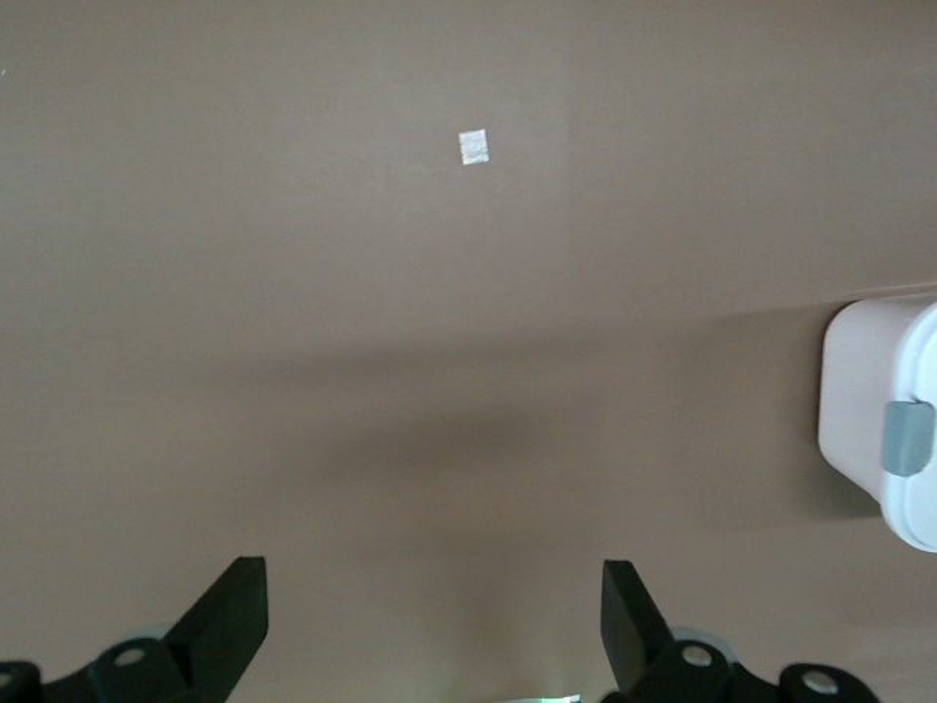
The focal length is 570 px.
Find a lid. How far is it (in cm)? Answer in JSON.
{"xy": [909, 457], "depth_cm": 47.8}
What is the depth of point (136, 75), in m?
0.501
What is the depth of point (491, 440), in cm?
59.4
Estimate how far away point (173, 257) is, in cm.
54.0
